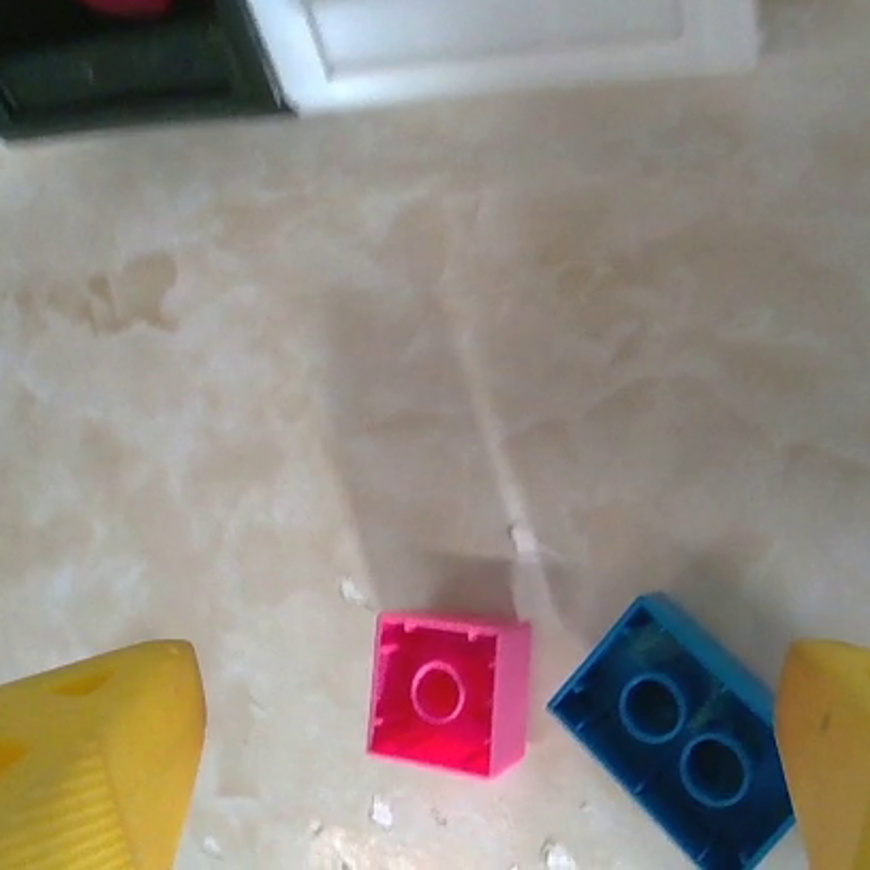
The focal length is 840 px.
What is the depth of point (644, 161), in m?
0.214
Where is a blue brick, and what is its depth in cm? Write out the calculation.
Pixel: (663, 704)
Edges: (633, 794), (751, 676)
Size in the image = √((751 − 633)² + (794 − 676)²) = 167 px
Real size ≈ 3.3 cm
Distance = focal length × real size ÷ size in the image = 840 × 3.3 ÷ 167 = 16.6 cm
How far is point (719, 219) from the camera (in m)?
0.203
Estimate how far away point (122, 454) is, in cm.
26.8
